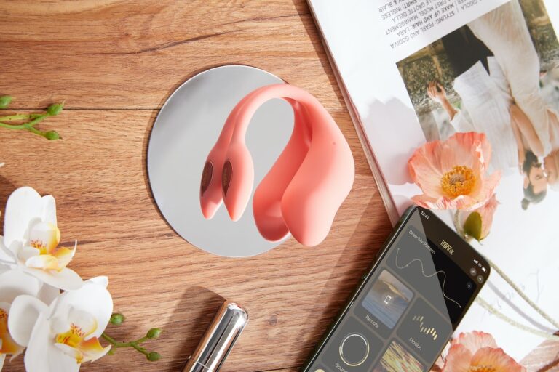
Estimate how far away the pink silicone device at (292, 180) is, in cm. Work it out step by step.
Edges: (301, 88), (234, 221)
True size ≈ 10.6 cm
Size in pixels = √((301 − 234)² + (221 − 88)²) = 149 px
Focal length ≈ 540 px
Depth = focal length × true size ÷ size in pixels = 540 × 10.6 ÷ 149 = 38.4 cm
